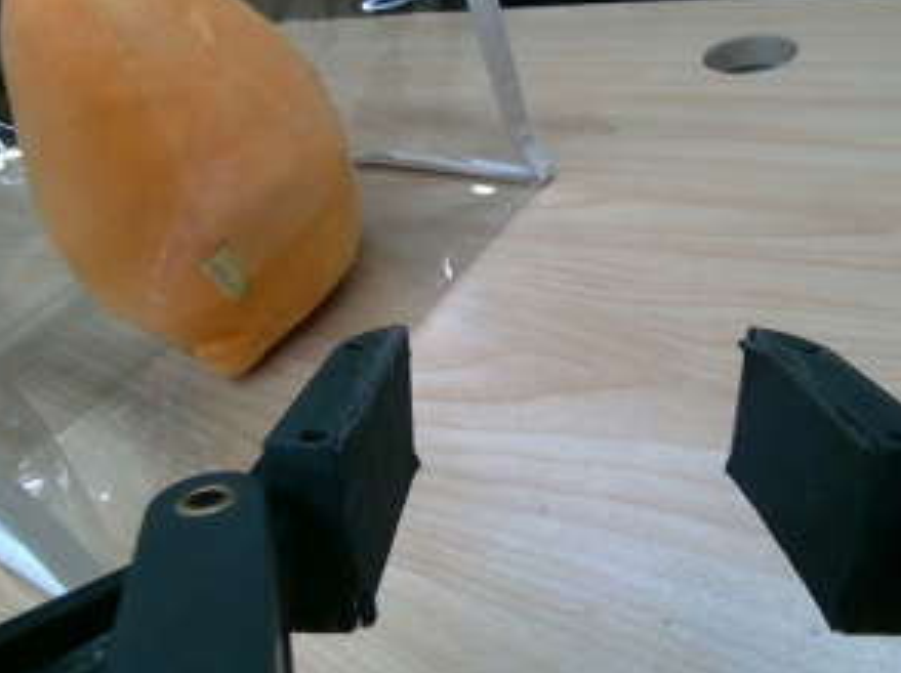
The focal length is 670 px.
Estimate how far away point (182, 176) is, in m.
0.20
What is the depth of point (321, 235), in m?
0.25
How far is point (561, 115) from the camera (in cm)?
36.2
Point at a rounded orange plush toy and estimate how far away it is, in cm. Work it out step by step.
Pixel: (179, 133)
Endpoints: (33, 199), (343, 134)
Apparent size = sqrt((343 - 33)**2 + (199 - 134)**2) = 317 px
True size ~ 10.4 cm
Depth = focal length * true size / apparent size = 670 * 10.4 / 317 = 22.0 cm
